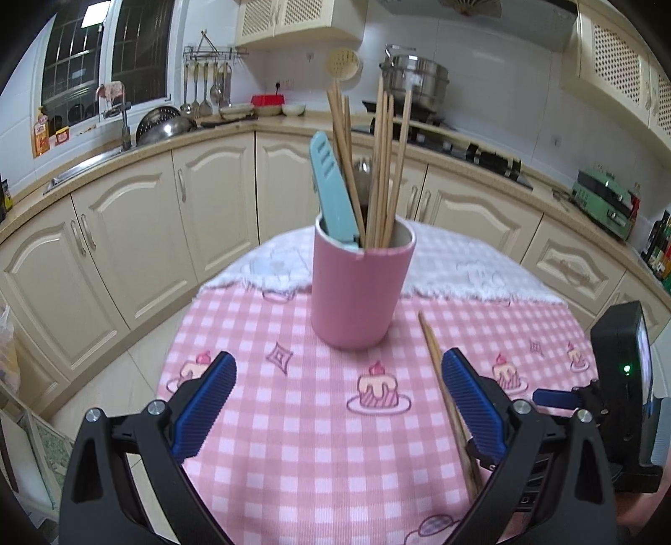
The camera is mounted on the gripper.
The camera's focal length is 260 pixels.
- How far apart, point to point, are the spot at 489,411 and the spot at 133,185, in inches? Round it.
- 41 in
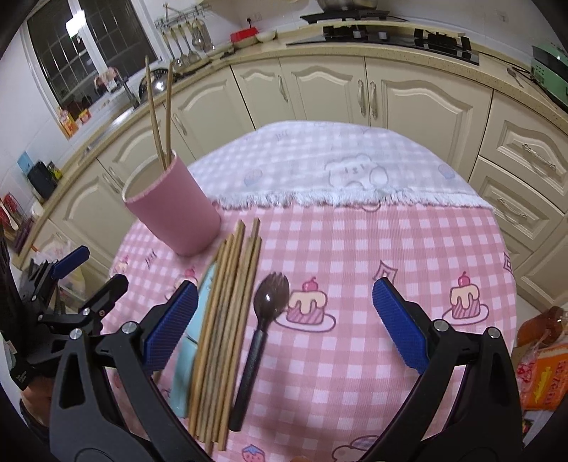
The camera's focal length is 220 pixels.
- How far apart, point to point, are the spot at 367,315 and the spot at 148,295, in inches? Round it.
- 10 in
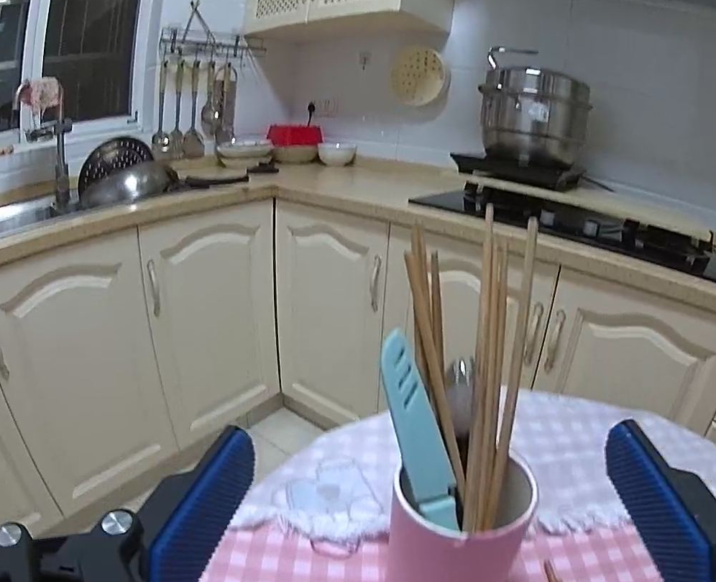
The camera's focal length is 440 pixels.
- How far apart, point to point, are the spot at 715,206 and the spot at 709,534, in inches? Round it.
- 53 in
